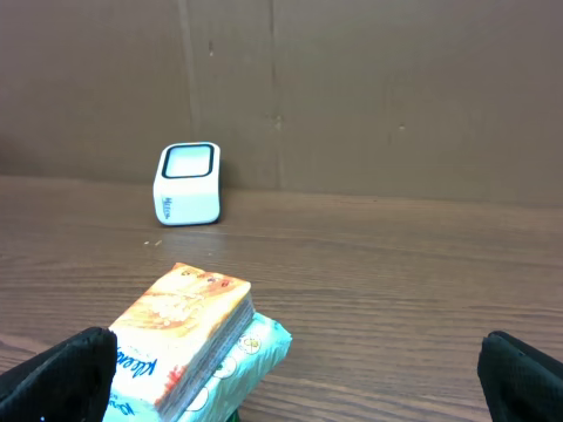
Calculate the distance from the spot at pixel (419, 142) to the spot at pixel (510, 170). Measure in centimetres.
Looks like 14.0 cm.
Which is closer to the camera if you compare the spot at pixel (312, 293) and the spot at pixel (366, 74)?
The spot at pixel (312, 293) is in front.
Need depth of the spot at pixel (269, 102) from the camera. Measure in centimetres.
The camera is 59.3 cm from the spot at pixel (269, 102).
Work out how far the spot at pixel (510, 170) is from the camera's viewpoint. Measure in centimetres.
54.2 cm from the camera.
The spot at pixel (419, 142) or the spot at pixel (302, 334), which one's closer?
The spot at pixel (302, 334), it seems.
